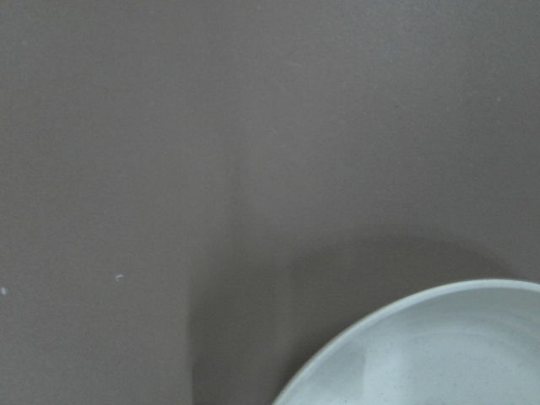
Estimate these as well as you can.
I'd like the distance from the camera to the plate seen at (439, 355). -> Looks like 16.9 cm.
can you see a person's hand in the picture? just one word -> no
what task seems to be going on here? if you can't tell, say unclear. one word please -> unclear
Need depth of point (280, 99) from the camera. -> I'd say 16.0 cm.
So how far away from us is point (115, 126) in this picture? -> Looks like 14.8 cm.
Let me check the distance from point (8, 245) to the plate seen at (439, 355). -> It's about 17.7 cm.
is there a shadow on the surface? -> yes, there's a shadow
